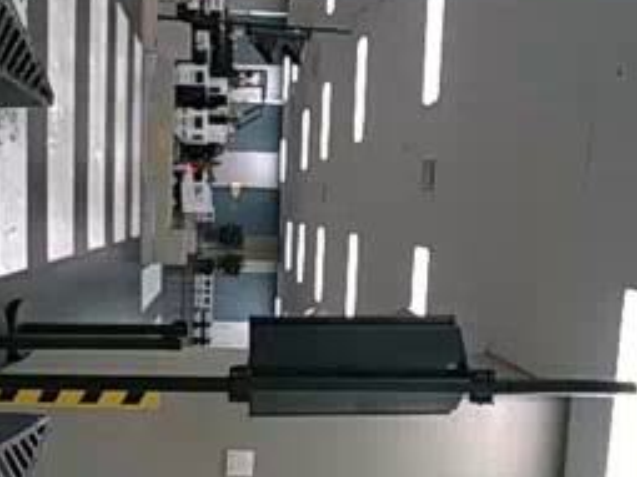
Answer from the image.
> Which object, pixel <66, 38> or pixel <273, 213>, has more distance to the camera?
It's pixel <273, 213>.
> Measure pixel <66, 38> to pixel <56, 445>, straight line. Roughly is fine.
It comes to 2.5 m.
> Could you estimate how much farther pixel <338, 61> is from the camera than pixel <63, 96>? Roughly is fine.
Depth difference is 4.7 m.
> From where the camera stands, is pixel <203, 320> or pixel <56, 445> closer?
Pixel <56, 445> is nearer.
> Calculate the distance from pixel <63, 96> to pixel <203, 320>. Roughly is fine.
The distance is about 8.9 m.
